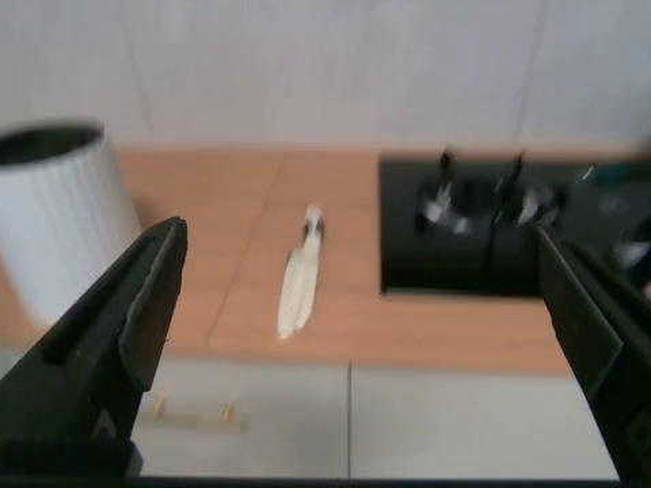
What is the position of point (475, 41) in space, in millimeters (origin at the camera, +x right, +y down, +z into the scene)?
(284, -385, 834)

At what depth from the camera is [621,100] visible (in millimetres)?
881

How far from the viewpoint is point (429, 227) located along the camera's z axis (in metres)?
0.632

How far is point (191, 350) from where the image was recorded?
47.9 centimetres

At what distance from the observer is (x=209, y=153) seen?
2.853 feet

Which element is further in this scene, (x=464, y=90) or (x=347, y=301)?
(x=464, y=90)

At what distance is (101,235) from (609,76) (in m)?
0.938

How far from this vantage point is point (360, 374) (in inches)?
19.13

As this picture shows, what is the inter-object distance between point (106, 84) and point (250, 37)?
1.109 ft

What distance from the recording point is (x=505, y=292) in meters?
0.522

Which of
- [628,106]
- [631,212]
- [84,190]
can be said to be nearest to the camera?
[84,190]

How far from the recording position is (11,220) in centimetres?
43.3

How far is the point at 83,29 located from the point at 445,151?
76.1cm

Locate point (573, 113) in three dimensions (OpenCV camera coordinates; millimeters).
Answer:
(507, -268, 901)

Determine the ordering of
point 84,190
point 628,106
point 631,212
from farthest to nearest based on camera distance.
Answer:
point 628,106 > point 631,212 > point 84,190

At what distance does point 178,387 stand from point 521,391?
389mm

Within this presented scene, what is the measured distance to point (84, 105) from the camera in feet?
3.194

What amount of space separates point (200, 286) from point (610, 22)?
0.854 m

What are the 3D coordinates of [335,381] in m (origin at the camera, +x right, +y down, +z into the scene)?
(0.012, 0.154, 0.497)

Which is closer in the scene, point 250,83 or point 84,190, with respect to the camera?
point 84,190

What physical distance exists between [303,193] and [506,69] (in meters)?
0.485

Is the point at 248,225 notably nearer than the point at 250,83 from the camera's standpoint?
Yes

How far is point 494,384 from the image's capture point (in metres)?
0.500
